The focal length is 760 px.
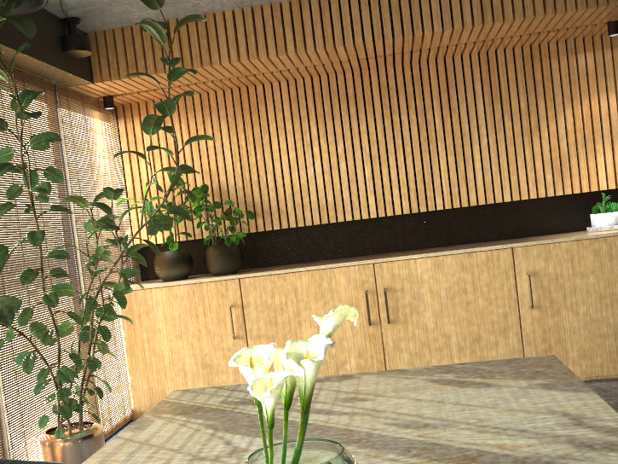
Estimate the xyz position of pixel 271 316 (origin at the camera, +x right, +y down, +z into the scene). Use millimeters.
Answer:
(-343, 777, 6893)

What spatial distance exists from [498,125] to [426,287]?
5.72 feet

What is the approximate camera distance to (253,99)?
747 cm

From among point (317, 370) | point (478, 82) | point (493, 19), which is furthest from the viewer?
point (478, 82)

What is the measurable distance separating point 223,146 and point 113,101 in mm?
1147

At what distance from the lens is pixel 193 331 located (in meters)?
6.98

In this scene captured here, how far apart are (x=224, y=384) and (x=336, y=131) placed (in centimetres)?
264

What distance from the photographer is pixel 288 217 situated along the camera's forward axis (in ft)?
25.2

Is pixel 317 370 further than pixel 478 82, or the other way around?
pixel 478 82

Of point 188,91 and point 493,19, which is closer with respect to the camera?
point 188,91

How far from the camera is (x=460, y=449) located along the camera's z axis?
2.27 m

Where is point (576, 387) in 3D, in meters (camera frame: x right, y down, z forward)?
(1.01, 0.59, 2.83)

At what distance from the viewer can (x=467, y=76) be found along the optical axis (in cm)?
723

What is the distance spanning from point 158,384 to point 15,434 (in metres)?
2.12

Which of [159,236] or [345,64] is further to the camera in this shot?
[159,236]

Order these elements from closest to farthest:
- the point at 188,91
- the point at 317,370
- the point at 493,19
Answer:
1. the point at 317,370
2. the point at 188,91
3. the point at 493,19

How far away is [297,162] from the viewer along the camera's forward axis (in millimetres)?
7643

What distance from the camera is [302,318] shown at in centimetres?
686

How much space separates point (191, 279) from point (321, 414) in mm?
4411

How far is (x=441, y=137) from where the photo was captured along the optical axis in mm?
7275

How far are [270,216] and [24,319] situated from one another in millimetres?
3113

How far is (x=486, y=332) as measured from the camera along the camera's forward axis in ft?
21.9

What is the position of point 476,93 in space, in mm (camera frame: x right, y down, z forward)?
(1583, -1311, 7225)
